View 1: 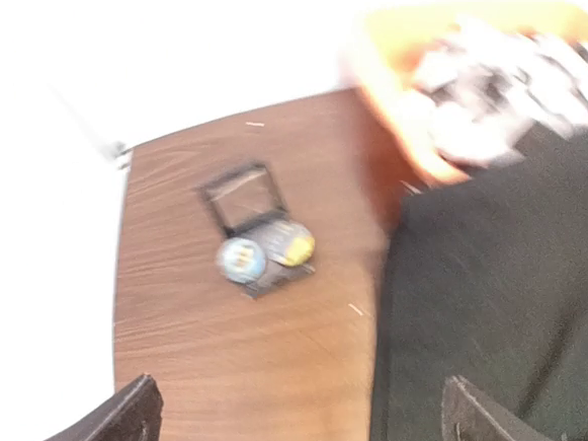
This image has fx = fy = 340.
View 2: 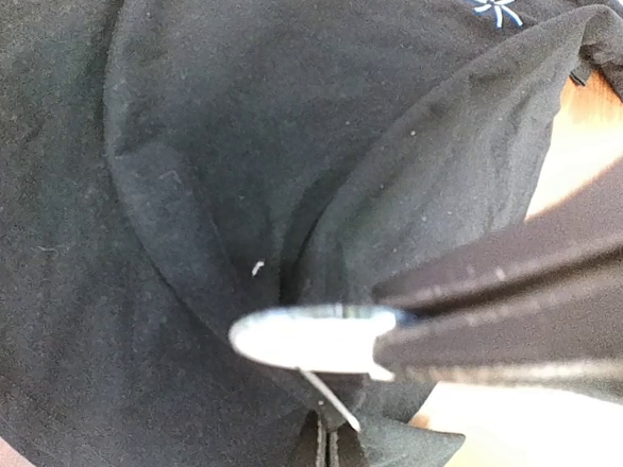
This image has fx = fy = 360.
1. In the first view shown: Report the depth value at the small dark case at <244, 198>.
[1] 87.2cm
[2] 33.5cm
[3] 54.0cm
2
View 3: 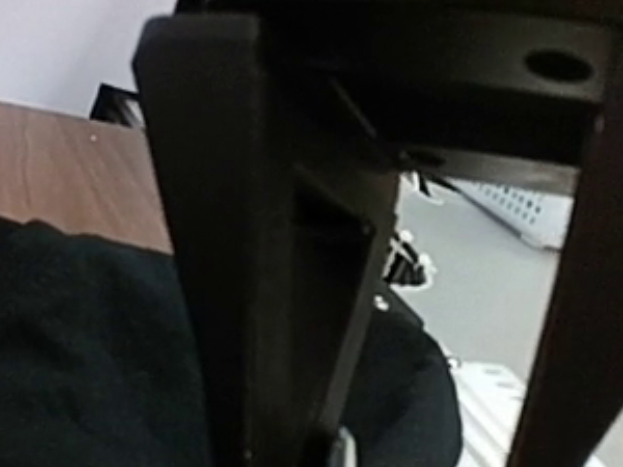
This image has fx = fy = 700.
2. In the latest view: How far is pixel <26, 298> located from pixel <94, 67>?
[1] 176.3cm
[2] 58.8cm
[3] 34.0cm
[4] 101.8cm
3
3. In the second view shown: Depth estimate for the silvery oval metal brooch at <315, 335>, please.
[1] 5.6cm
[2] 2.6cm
1
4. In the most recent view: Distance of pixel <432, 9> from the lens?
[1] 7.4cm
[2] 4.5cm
1
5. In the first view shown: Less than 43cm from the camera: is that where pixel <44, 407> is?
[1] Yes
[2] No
1
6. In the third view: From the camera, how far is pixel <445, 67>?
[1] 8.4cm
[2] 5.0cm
1
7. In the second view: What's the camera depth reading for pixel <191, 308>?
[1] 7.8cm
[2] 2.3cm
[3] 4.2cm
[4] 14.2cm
4
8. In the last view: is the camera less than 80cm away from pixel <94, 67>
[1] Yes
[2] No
1
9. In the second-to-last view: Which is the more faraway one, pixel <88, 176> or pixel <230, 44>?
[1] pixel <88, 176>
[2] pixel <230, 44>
2
